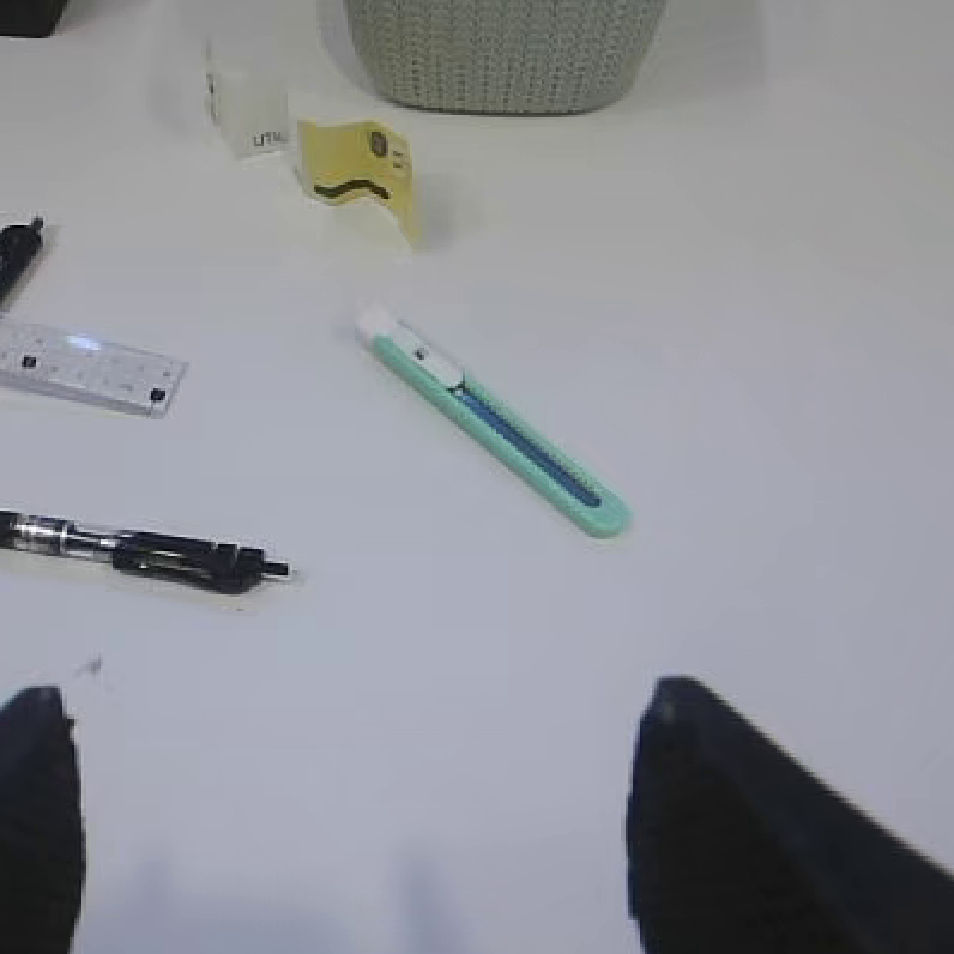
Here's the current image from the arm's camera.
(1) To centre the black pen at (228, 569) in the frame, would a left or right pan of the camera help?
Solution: left
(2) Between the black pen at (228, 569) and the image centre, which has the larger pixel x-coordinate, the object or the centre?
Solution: the centre
